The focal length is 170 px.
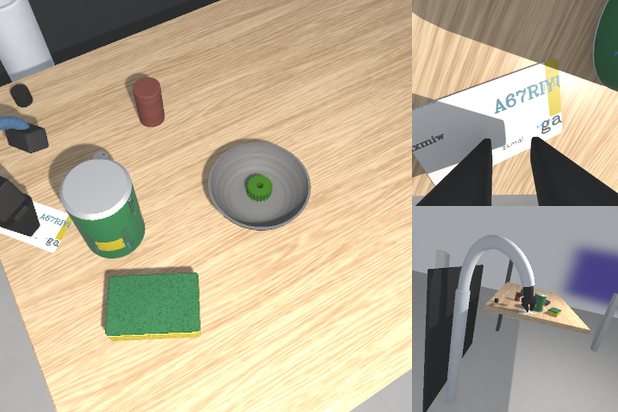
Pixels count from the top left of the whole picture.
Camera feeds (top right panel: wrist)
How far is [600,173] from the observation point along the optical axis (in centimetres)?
17.2

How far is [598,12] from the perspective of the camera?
93 millimetres

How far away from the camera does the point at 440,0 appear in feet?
0.199

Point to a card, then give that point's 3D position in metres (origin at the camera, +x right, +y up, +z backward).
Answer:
[483, 116], at (-0.017, -0.007, -0.089)

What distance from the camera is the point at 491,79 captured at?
8.3cm

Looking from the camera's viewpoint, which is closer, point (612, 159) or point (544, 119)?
point (544, 119)

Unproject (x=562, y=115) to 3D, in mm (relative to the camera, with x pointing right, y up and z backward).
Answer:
(31, -8, -115)

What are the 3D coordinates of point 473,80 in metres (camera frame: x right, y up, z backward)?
(-0.020, 0.011, -0.079)

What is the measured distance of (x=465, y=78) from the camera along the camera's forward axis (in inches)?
3.03

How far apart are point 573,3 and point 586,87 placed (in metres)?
0.052

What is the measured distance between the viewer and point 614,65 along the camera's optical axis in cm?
8.9

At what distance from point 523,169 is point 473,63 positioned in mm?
83

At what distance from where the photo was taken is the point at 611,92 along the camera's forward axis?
0.417 feet

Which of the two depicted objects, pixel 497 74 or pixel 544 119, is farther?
pixel 544 119

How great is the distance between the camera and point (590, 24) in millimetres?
94

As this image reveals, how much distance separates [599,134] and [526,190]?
73mm
